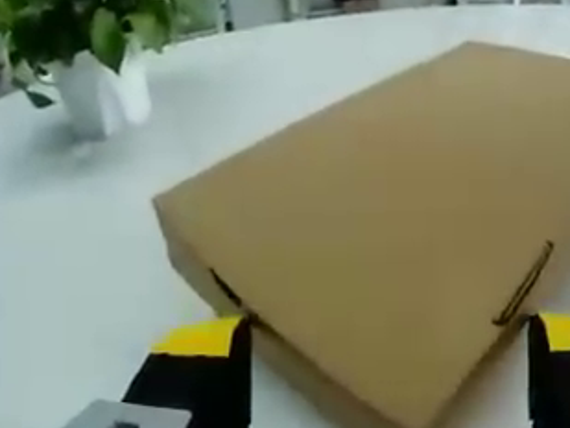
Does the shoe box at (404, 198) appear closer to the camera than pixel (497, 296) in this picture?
No

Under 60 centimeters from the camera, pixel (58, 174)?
Yes

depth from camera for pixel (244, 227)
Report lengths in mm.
It's 147 millimeters away.

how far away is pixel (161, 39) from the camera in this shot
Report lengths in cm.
It's 48.8 centimeters away.

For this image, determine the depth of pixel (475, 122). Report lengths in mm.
174 millimeters or so.

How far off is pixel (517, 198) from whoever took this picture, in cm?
12.6 centimeters.

